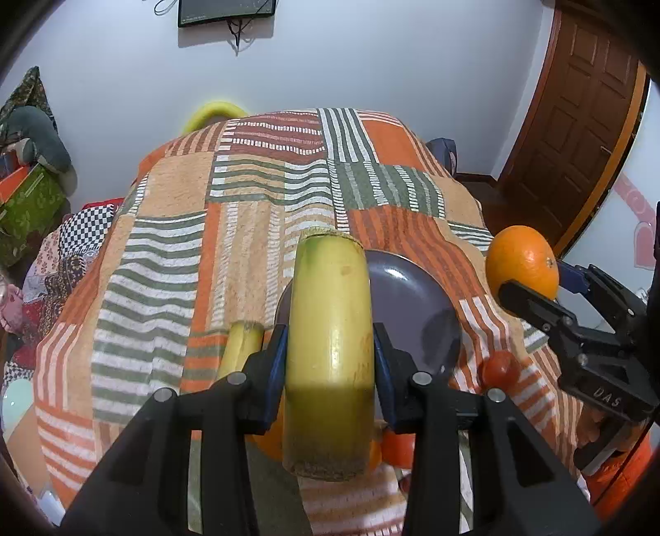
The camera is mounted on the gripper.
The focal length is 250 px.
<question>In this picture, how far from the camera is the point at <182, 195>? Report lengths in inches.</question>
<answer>13.0in, roughly.</answer>
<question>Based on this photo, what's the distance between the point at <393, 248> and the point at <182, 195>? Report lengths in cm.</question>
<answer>About 32.6cm apart.</answer>
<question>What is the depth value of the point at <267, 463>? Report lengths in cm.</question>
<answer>16.2cm, roughly.</answer>
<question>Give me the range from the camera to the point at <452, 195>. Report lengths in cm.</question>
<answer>Depth: 45.9cm.</answer>
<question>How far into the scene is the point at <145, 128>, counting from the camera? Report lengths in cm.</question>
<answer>82.1cm from the camera.</answer>
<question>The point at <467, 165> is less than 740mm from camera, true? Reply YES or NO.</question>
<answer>NO</answer>
